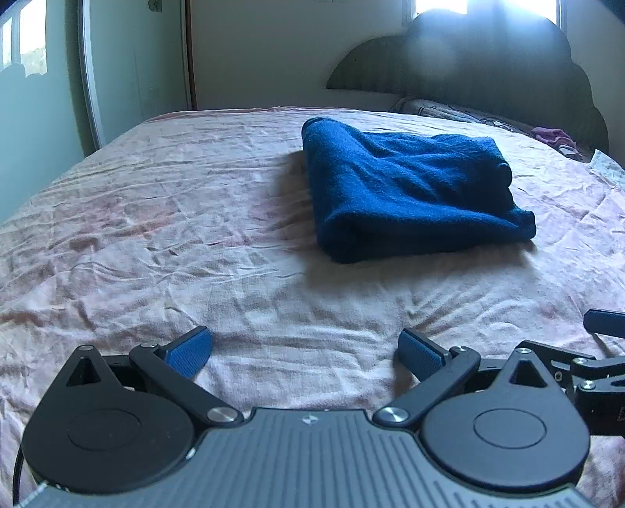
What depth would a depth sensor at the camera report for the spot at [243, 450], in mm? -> 49
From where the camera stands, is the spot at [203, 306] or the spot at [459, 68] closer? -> spot at [203, 306]
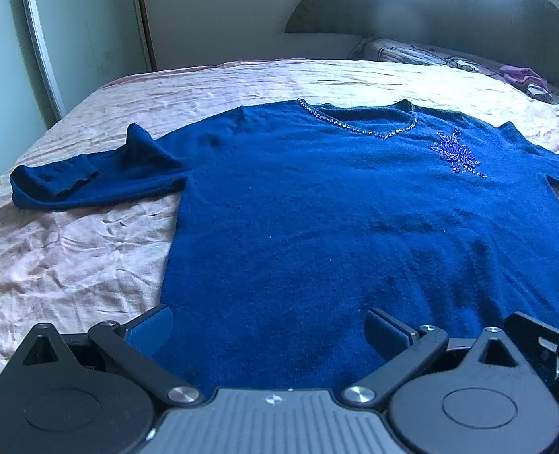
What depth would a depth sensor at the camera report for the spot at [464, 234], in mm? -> 209
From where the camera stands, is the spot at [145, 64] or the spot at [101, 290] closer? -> spot at [101, 290]
